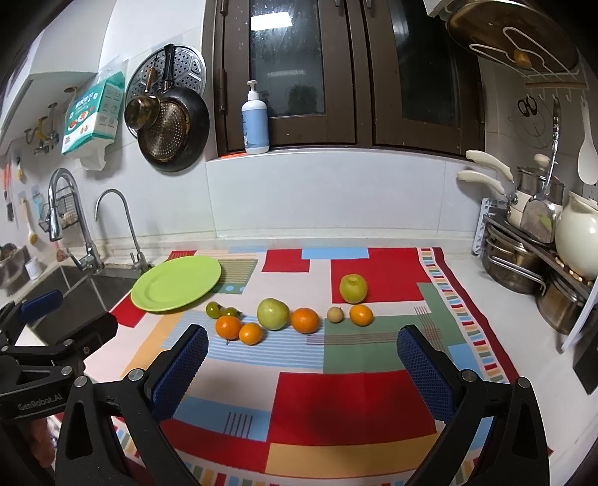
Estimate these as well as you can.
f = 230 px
How much farther point (221, 182) is than point (387, 408) from the camera: 0.314 metres.
Comparing point (438, 125) with point (164, 330), the object at greater depth is point (438, 125).
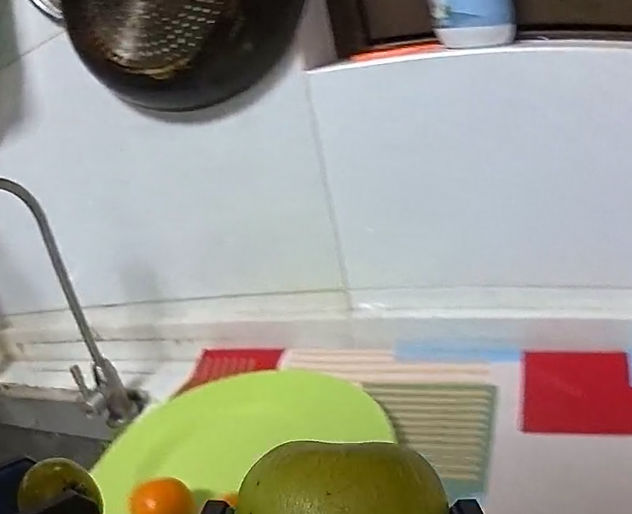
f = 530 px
How much farther point (203, 139) is than point (502, 380) from the camera: 0.071 metres.
Comparing point (495, 357) with point (36, 415), the object at greater depth is point (36, 415).
